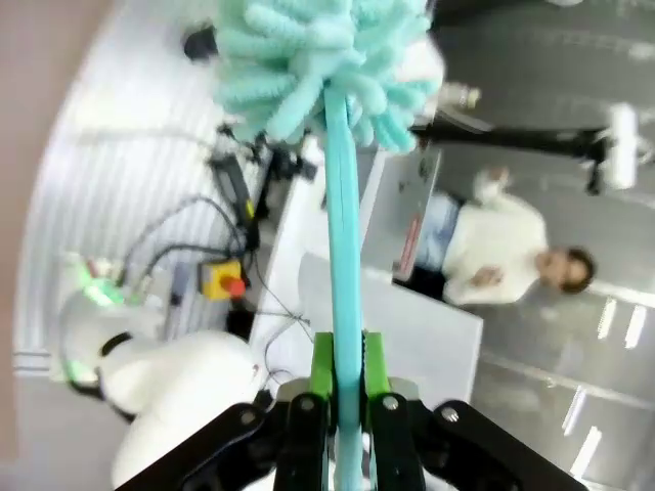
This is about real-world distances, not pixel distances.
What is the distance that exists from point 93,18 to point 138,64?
213mm

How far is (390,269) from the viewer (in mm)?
1043

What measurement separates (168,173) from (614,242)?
2479mm

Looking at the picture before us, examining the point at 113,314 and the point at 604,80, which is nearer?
the point at 113,314

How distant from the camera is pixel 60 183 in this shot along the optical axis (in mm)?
492

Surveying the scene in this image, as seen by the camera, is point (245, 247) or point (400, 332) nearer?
point (400, 332)

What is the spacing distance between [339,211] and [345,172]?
1.5 cm

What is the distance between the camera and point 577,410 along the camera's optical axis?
1.934 meters

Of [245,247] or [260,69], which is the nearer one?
[260,69]

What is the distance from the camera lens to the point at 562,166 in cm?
212.6

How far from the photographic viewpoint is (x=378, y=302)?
0.624 metres

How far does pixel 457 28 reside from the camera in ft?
8.574

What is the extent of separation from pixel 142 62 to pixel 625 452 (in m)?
3.069

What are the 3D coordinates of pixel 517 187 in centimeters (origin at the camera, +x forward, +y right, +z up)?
(230.8, 125.7, 51.6)

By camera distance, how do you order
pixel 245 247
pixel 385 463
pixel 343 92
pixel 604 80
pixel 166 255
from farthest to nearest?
pixel 604 80, pixel 245 247, pixel 166 255, pixel 343 92, pixel 385 463

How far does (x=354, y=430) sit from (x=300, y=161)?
2.518 ft

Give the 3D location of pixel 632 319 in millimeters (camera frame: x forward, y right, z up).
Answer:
(1800, 1900, -365)

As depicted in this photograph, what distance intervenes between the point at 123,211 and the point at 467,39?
120.17 inches

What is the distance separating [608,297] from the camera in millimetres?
1918

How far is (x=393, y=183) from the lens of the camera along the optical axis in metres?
1.068

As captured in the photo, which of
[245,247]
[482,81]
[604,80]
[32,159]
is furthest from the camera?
[482,81]

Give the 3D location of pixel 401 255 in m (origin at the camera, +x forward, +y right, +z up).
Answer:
(1.017, 0.185, 0.020)

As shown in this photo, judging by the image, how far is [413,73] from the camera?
115.5 centimetres
